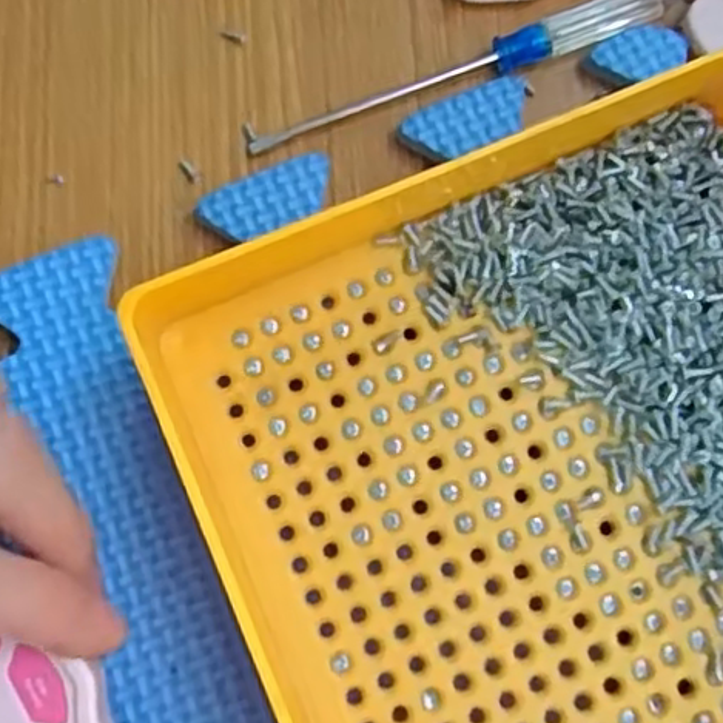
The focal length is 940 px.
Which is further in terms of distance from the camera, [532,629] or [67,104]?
[67,104]

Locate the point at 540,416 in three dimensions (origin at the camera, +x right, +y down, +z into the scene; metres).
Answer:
(0.040, 0.012, 0.211)

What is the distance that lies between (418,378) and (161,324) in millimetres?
58

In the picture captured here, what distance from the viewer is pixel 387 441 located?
0.684ft

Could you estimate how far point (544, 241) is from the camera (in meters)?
0.213

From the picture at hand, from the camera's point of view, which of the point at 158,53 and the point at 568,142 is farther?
the point at 158,53

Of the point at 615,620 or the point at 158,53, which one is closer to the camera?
the point at 615,620

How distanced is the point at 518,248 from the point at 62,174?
0.115m

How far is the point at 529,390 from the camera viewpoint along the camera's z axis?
8.34 inches

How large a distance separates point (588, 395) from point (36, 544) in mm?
118

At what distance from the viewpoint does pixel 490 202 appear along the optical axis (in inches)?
8.46

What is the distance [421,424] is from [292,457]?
0.029 metres

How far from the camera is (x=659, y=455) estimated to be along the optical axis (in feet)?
0.686

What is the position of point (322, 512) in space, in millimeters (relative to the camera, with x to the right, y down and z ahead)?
(-8, 32, 206)

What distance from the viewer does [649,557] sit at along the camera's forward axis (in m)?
0.208

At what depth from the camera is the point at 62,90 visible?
0.239 m

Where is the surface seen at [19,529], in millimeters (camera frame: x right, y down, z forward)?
(-63, 31, 180)

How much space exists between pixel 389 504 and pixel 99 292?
0.083 metres

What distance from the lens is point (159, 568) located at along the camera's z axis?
213mm

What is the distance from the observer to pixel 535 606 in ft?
0.675

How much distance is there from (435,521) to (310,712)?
4.5 cm
